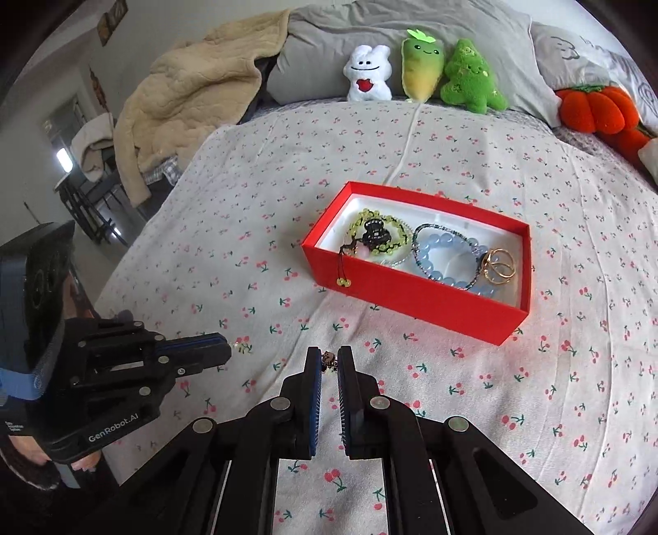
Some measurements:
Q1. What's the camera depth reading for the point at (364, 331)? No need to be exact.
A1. around 20 centimetres

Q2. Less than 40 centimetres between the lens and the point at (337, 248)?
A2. yes

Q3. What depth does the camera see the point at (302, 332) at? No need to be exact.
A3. around 21 centimetres

